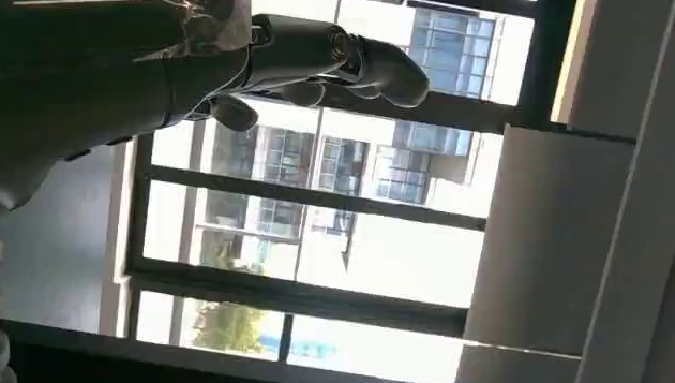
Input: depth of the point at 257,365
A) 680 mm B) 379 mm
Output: B
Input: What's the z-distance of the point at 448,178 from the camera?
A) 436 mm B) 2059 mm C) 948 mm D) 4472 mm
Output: B
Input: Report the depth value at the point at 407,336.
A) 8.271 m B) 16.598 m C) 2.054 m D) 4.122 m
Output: C
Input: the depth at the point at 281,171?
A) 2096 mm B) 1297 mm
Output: A
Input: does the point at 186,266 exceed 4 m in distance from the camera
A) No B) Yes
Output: A
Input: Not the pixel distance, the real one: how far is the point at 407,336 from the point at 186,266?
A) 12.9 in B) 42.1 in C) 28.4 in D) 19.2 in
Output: B
